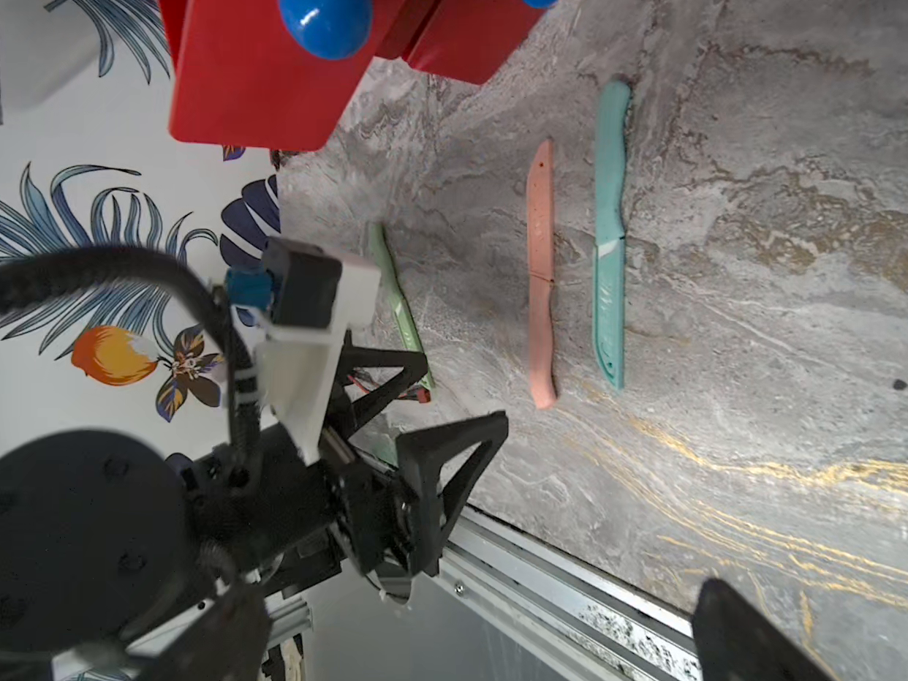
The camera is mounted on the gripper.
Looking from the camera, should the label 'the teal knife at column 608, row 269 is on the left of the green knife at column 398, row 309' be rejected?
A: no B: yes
B
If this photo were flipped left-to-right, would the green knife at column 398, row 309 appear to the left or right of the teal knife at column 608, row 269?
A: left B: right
B
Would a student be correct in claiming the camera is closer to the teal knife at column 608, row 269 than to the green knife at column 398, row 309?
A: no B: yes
B
